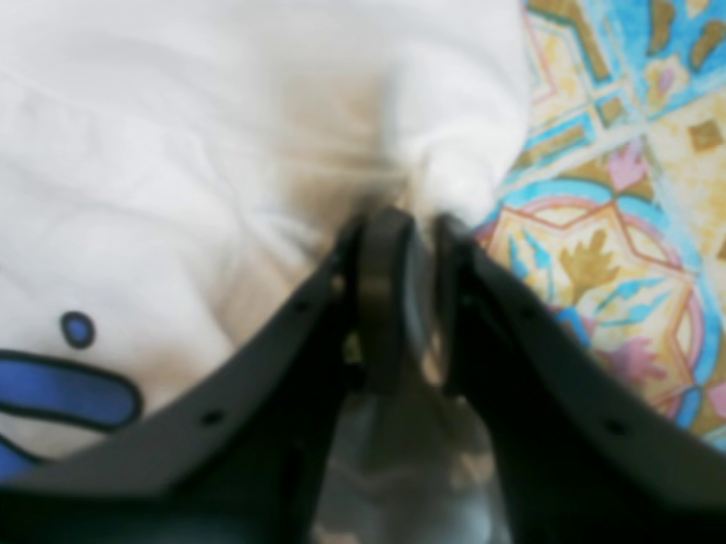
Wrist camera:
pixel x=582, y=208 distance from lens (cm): 11.8
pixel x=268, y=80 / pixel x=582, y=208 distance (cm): 9.9
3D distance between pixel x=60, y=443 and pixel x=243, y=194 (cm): 9.5
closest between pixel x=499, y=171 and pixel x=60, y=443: pixel x=499, y=171
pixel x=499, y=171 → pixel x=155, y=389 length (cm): 11.9
